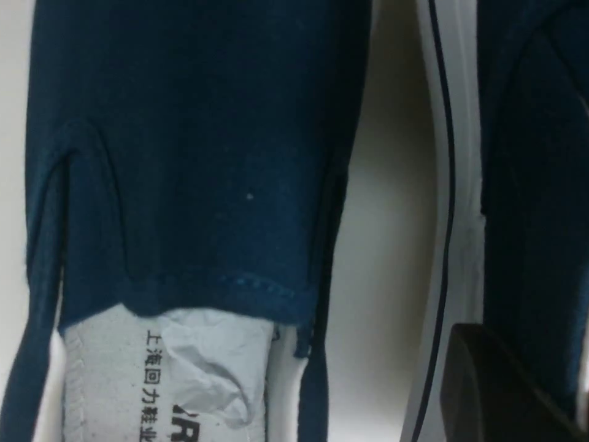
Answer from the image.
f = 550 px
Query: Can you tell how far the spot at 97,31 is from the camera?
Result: 0.12 m
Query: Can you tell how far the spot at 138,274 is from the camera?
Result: 0.10 m
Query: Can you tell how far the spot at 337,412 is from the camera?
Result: 0.20 m
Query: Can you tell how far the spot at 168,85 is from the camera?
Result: 0.11 m
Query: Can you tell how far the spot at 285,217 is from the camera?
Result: 0.10 m
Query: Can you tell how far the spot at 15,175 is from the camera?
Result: 0.17 m
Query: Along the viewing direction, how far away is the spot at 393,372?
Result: 0.20 m
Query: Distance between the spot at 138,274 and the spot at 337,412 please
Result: 0.12 m
